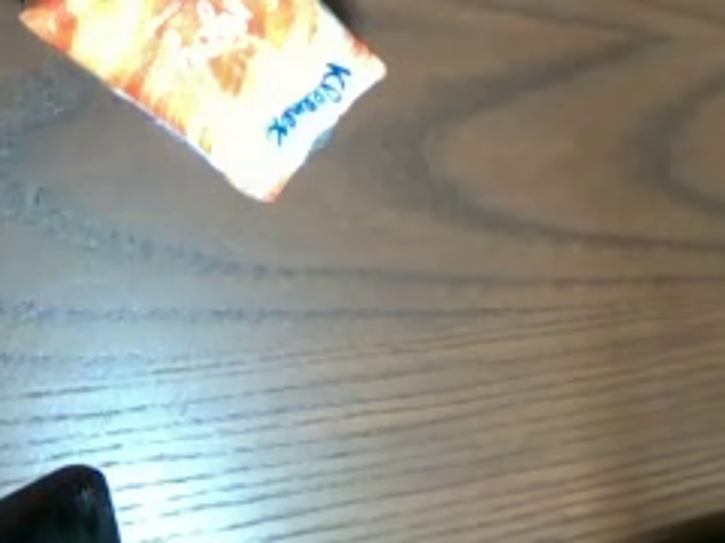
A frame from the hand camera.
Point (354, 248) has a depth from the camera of 31.3 cm.
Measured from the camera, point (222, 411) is 31.4 cm away.
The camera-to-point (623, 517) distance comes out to 38.4 cm.
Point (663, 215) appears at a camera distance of 35.0 cm.
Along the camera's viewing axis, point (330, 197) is 30.5 cm out.
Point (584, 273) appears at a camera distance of 34.5 cm.
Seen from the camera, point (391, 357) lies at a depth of 32.9 cm.
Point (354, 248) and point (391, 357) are 4.0 cm apart.
